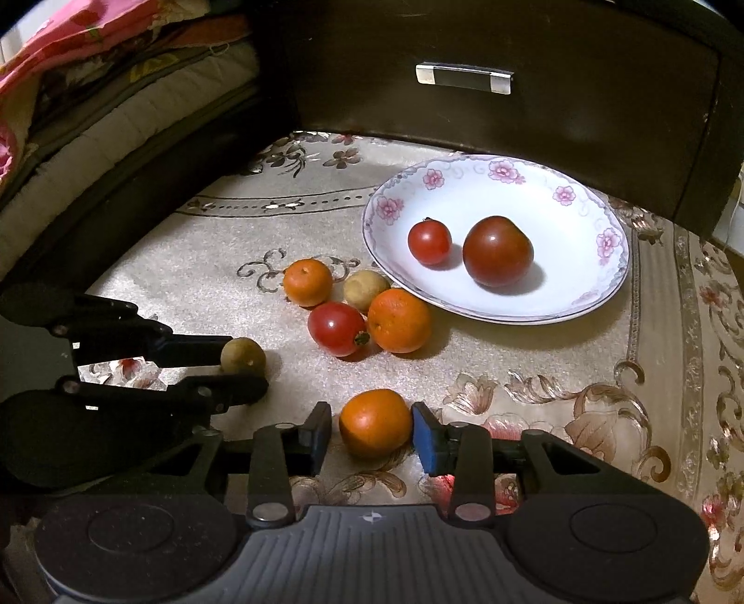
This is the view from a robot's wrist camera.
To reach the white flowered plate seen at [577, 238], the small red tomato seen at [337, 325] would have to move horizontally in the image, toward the right.
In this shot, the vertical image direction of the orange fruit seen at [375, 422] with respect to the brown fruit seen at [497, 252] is down.
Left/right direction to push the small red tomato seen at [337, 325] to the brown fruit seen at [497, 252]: right.
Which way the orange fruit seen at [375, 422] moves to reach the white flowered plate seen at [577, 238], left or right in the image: right.
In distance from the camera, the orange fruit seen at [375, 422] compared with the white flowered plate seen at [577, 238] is closer.
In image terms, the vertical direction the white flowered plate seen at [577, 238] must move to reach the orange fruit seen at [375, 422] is down.
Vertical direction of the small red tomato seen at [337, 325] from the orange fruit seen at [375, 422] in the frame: up
